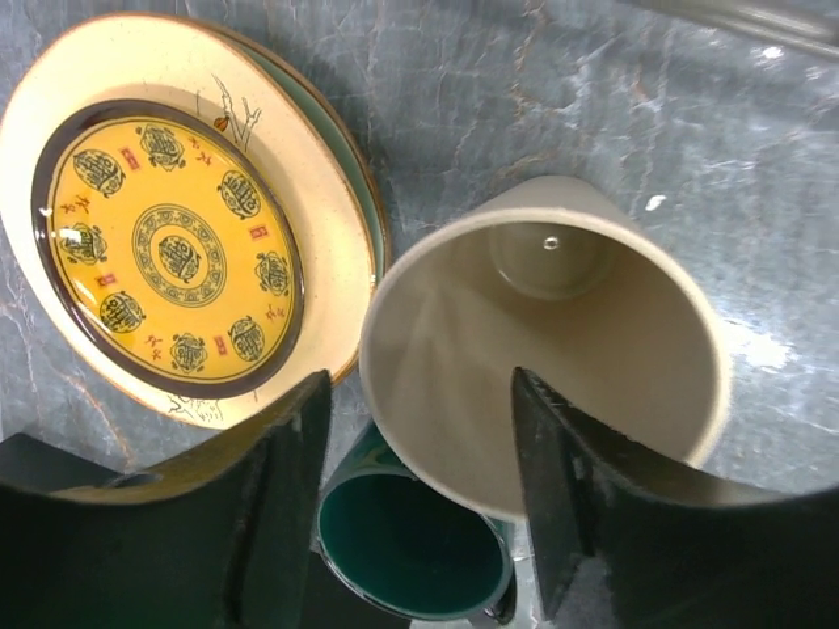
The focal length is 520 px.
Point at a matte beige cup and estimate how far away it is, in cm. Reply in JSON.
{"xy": [543, 282], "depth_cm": 24.5}
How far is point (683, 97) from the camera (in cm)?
20.1
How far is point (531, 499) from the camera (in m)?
0.121
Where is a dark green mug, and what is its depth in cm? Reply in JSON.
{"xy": [424, 557], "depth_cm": 26.2}
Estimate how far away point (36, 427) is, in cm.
39.4
